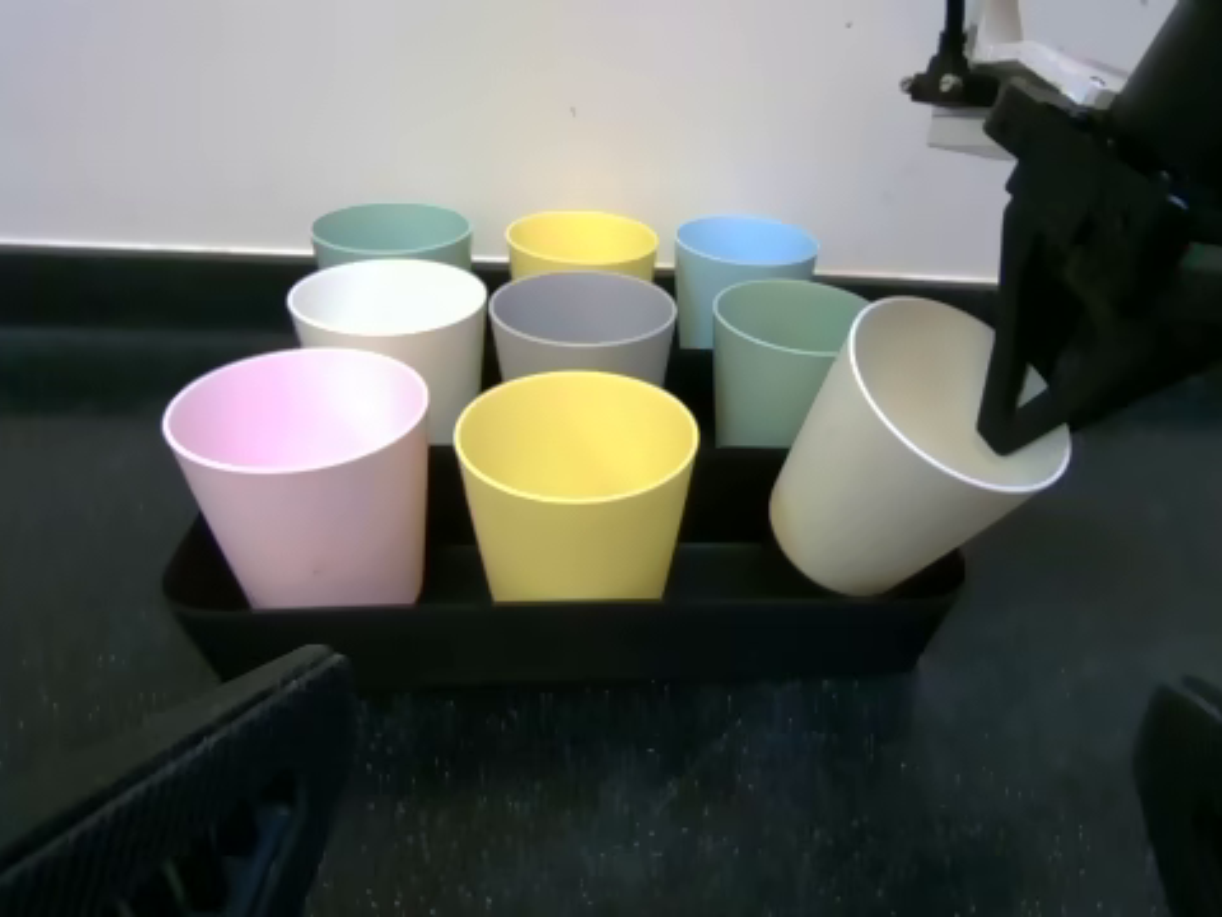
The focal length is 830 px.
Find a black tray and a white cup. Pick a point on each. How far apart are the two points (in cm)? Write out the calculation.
Black tray: pixel (553, 632), depth: about 27.1 cm
White cup: pixel (907, 447), depth: about 23.6 cm
Offset across the image: about 12.3 cm
Depth offset = 27.1 - 23.6 = 3.5 cm
Total distance = sqrt(offset across the image^2 + depth offset^2) = sqrt(12.3^2 + 3.5^2) = 12.8 cm
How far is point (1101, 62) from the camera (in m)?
0.475
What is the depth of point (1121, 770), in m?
0.277
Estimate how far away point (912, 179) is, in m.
0.503
